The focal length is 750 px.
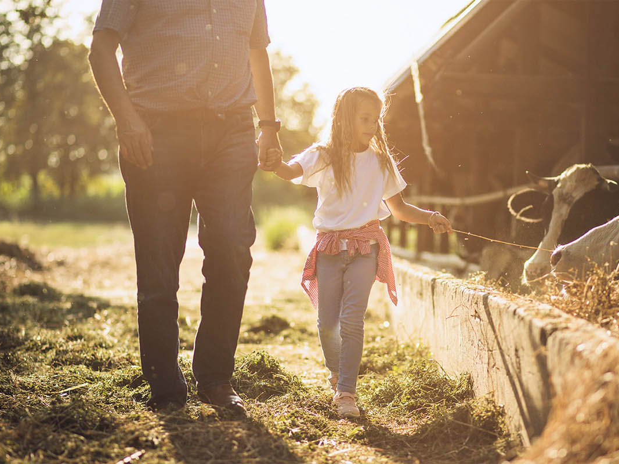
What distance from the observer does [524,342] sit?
8.71 ft

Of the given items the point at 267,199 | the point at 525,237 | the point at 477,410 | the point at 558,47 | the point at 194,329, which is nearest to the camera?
the point at 477,410

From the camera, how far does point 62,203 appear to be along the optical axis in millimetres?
37749

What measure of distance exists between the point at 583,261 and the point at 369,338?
2.32 metres

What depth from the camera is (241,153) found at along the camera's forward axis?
10.6 feet

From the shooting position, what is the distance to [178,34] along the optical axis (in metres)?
3.09

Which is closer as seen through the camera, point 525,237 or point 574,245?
point 574,245

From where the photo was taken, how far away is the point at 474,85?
18.4ft

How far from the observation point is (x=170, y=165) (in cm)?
312

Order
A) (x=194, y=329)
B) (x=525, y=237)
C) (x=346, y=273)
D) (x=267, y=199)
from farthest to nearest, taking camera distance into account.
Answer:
(x=267, y=199)
(x=194, y=329)
(x=525, y=237)
(x=346, y=273)

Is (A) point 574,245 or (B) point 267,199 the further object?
(B) point 267,199

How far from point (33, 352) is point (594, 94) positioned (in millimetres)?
4246

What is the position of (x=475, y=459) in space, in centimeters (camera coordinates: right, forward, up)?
(60, 266, -82)

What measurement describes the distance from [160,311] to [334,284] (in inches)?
34.1

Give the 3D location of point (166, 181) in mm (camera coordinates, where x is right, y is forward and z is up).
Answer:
(-589, 3124, 207)

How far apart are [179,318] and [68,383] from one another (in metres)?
2.77

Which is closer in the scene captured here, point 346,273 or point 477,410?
point 477,410

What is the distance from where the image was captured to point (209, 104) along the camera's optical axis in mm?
3117

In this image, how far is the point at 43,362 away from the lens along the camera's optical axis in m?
4.10

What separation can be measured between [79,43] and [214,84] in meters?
32.8

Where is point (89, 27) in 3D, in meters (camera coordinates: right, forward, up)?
(-9.97, 34.58, 9.28)

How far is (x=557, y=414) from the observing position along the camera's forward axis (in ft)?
6.85

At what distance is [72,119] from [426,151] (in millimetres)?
34332
